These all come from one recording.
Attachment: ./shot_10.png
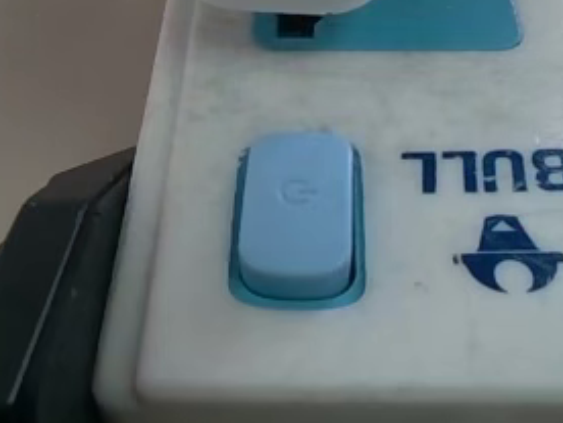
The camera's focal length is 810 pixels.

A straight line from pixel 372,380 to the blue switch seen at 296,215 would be 0.017 m long.
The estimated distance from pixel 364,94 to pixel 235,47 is 0.017 m.
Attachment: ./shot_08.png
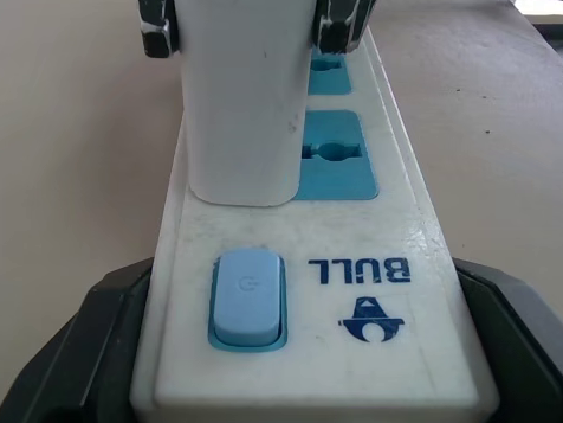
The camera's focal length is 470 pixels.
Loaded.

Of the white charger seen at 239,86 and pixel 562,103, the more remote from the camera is pixel 562,103.
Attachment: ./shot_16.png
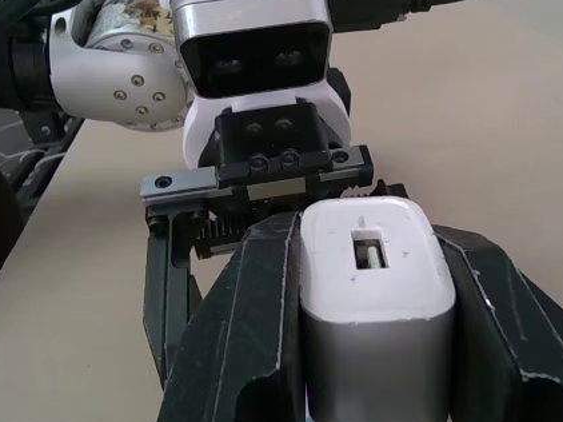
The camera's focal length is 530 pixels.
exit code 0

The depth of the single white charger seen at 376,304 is 0.071 m.
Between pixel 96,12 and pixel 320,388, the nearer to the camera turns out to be pixel 320,388.
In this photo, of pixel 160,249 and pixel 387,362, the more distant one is pixel 160,249.
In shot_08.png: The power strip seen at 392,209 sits 0.100 m from the camera.
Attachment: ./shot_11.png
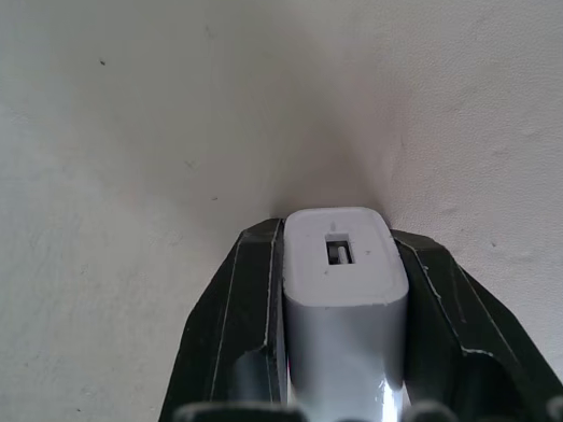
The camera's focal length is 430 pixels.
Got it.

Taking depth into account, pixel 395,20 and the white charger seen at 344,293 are 0.054 m apart.
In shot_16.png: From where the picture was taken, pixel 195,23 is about 0.134 m away.
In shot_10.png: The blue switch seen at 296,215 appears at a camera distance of 0.077 m.
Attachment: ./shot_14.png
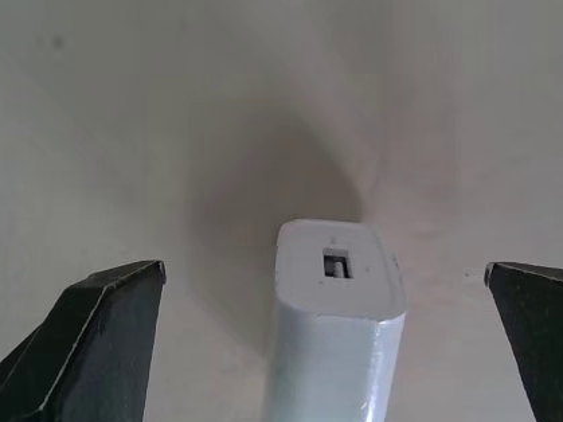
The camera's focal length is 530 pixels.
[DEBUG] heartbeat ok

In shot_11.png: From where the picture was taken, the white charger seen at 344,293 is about 0.074 m away.
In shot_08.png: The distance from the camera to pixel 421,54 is 0.212 m.
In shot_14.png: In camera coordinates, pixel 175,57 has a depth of 0.111 m.
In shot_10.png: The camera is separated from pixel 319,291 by 0.074 m.
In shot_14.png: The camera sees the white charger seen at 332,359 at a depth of 0.089 m.
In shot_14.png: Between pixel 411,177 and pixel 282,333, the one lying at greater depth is pixel 411,177.
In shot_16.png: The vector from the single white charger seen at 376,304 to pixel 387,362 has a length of 0.008 m.
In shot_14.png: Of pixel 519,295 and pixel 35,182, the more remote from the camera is pixel 35,182.
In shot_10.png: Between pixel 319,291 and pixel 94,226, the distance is 0.024 m.
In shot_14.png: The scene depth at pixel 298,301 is 0.090 m.
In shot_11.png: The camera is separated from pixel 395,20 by 0.082 m.
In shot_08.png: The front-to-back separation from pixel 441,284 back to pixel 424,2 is 0.166 m.
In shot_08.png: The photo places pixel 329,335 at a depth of 0.074 m.
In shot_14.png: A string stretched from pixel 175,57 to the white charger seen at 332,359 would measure 0.068 m.
